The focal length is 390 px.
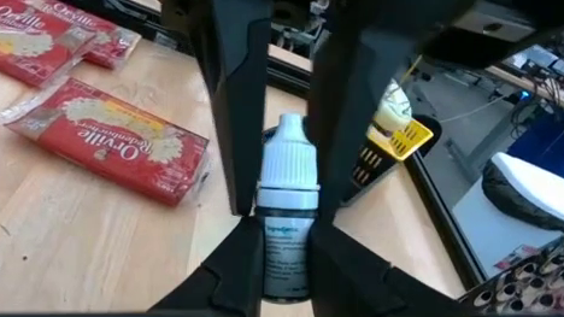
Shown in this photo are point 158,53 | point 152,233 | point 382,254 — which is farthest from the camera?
point 158,53

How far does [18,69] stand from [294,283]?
39.2cm

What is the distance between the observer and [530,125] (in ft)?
9.316

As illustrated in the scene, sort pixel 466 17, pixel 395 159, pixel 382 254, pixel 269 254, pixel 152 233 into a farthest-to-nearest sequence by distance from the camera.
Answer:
pixel 395 159, pixel 382 254, pixel 152 233, pixel 466 17, pixel 269 254

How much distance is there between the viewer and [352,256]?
0.263 feet

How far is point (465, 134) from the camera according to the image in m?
3.422

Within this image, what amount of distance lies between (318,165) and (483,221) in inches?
65.62

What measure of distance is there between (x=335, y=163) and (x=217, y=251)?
43mm

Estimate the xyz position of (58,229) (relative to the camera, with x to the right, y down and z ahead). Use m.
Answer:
(-0.160, 0.051, 0.261)

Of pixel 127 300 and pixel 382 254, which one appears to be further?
pixel 382 254

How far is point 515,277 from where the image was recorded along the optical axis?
0.261m

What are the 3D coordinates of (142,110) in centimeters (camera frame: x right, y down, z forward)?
(-15.3, -5.3, 41.5)

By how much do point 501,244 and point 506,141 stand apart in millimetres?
1699

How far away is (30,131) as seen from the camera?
0.981ft

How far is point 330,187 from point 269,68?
1.749ft

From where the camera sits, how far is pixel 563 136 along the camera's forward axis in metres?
2.626

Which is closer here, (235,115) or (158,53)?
(235,115)

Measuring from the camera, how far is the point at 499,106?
12.994ft

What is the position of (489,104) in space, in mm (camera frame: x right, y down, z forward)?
(2043, -534, 4061)

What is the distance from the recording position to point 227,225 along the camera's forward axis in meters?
0.340

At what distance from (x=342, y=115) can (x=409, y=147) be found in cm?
45.8

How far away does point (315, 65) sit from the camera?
146 mm

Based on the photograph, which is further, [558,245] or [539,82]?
[539,82]
